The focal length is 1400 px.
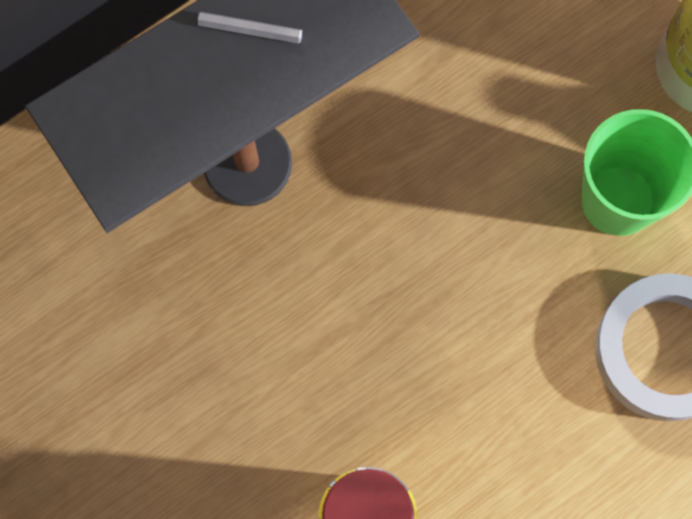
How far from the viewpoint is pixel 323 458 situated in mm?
1048

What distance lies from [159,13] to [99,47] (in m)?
0.063

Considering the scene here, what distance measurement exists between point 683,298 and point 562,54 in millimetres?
220

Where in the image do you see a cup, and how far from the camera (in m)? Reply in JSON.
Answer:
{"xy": [636, 171], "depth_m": 1.092}

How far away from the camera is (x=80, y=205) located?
3.595 feet

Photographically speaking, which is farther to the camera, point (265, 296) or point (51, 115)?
point (265, 296)

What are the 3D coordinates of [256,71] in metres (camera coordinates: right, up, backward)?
(-0.058, 0.121, -0.903)

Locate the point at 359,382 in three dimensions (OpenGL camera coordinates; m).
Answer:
(0.010, -0.093, -1.061)

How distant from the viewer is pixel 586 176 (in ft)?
3.277

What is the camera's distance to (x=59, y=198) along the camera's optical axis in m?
1.097

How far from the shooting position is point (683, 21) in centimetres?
102.2

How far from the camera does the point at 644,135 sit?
1.039 m

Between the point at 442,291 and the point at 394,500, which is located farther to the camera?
the point at 442,291

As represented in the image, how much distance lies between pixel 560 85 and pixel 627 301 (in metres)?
0.187

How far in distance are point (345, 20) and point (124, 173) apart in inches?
6.87

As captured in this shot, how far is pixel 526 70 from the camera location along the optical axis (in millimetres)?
1118

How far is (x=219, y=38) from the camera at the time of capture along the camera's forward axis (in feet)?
2.982

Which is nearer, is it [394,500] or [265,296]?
[394,500]
